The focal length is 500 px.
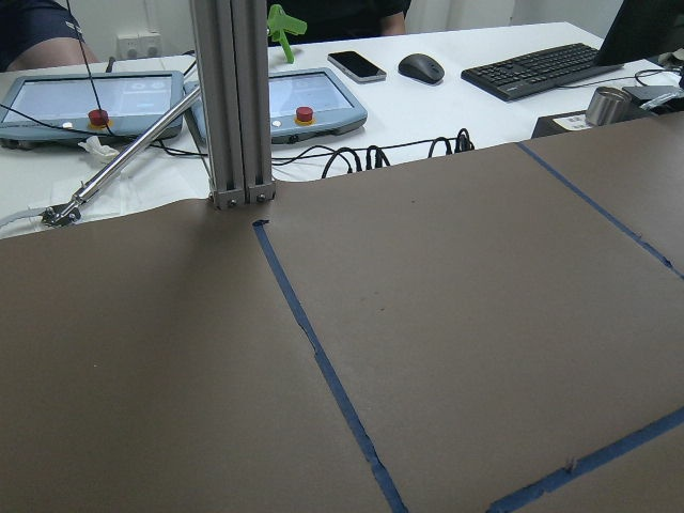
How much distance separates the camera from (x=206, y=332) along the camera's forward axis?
15.57 inches

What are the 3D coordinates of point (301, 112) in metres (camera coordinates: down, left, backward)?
(-0.226, 0.063, -0.767)

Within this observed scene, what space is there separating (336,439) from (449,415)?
8.6 cm

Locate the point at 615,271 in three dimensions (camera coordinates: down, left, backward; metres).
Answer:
(0.013, -0.270, -0.491)

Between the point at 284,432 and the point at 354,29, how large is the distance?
99.5cm

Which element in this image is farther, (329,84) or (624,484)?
(329,84)

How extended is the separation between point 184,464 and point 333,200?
29.9 centimetres

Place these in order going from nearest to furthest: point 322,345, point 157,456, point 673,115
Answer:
point 157,456
point 322,345
point 673,115

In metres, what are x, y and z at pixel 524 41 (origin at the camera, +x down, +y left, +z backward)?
(-0.515, -0.429, -1.170)

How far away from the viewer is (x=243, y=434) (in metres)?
0.341

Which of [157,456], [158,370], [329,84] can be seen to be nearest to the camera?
[157,456]

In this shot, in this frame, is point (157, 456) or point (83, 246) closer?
point (157, 456)

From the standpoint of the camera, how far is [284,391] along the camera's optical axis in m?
0.367

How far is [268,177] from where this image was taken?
52.5cm

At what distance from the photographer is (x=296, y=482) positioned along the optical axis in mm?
321

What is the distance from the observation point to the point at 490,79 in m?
0.955

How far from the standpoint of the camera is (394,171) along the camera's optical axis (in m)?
0.575

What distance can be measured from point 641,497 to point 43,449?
400 millimetres

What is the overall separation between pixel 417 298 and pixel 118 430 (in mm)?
256

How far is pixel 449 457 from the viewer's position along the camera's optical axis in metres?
0.342

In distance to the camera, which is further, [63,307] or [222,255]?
[222,255]

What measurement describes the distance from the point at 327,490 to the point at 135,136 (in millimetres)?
590

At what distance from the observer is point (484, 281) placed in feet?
1.524
